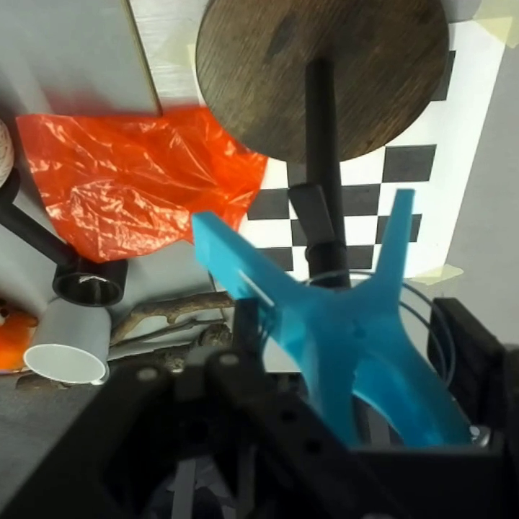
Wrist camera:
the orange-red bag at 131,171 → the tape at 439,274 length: 33 centimetres
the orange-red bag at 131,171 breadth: 19 centimetres
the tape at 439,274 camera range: 55 centimetres
